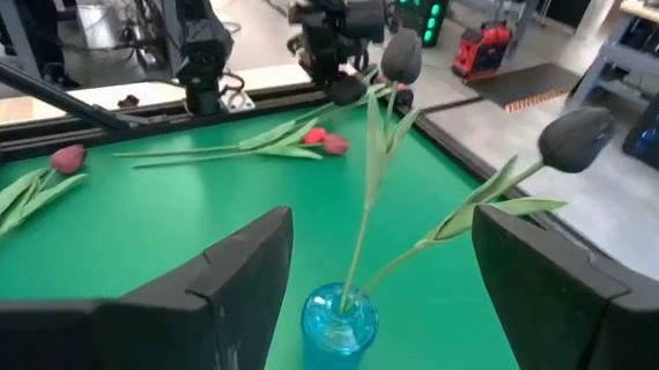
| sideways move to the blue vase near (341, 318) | 1.9cm to the left |
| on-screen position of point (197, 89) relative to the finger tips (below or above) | above |
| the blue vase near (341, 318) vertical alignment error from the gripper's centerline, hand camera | 18.8cm down |
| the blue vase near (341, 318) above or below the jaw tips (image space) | below |
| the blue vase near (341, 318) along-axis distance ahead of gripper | 15.9cm |
